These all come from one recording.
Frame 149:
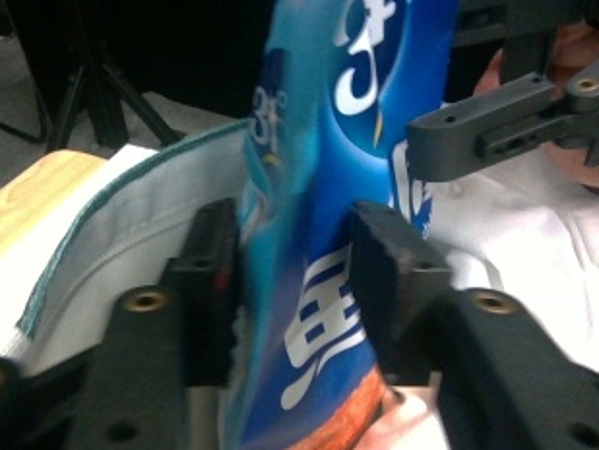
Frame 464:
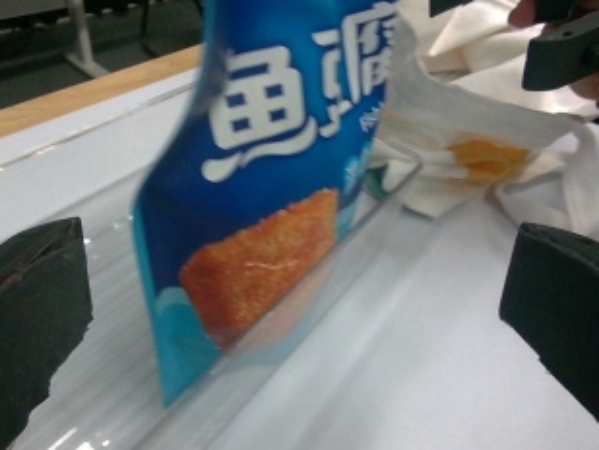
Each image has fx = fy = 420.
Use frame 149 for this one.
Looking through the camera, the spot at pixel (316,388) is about 11.8cm away.
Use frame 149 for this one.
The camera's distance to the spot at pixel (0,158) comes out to 129.2cm.
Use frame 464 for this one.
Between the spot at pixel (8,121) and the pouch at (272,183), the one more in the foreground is the pouch at (272,183).
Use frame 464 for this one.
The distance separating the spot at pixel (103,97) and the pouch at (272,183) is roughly 36.0cm.
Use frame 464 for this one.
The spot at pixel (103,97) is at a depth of 42.9cm.
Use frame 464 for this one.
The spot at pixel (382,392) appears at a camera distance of 23.0cm.
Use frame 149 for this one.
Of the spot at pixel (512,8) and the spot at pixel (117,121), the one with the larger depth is the spot at pixel (117,121).
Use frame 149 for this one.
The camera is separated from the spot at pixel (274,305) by 8.5cm.
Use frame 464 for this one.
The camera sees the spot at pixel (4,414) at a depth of 6.0cm.
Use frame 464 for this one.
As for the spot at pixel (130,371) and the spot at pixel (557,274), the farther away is the spot at pixel (130,371).
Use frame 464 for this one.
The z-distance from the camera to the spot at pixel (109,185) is 31.1cm.
